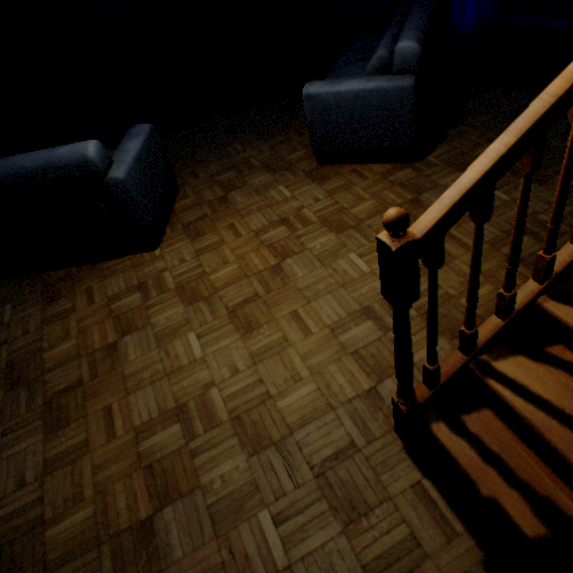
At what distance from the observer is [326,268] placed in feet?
10.1

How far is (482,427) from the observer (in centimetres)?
188

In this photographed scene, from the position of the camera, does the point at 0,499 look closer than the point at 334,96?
Yes

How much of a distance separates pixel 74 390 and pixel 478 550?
7.68ft

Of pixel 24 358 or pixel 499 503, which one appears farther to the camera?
pixel 24 358

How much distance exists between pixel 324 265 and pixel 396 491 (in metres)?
1.56

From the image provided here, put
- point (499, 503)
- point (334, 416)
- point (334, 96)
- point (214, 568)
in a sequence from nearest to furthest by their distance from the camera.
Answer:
1. point (499, 503)
2. point (214, 568)
3. point (334, 416)
4. point (334, 96)

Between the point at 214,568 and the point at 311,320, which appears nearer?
the point at 214,568

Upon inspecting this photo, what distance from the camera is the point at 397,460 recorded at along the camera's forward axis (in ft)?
6.69

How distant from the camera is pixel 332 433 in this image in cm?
220

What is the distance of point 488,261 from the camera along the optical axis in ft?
9.12

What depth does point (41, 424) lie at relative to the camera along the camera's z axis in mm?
2627

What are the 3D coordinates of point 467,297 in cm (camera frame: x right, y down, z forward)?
(70, 4, 165)

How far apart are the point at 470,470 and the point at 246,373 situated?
50.2 inches

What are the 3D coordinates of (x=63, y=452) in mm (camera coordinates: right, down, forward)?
(-1229, 909, 2455)

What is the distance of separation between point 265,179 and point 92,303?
6.30ft

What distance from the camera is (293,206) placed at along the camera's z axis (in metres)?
3.71

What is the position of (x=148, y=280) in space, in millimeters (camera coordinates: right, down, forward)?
(-1082, -57, 3397)

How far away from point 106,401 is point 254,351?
930 millimetres

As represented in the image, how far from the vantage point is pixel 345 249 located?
317 cm

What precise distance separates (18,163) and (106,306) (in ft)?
3.93

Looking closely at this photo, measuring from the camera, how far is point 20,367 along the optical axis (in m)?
3.01

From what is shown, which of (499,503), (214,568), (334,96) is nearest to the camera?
(499,503)
